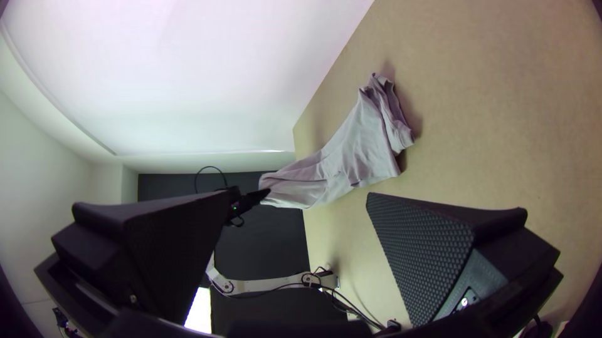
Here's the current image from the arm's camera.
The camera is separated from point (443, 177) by 276 mm.
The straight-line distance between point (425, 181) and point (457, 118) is 119 mm.
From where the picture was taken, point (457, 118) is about 248 mm away.
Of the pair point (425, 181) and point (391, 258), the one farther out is point (425, 181).
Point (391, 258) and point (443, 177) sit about 264 mm from each other.
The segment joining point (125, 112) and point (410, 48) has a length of 1055 mm.
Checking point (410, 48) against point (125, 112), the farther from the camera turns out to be point (125, 112).
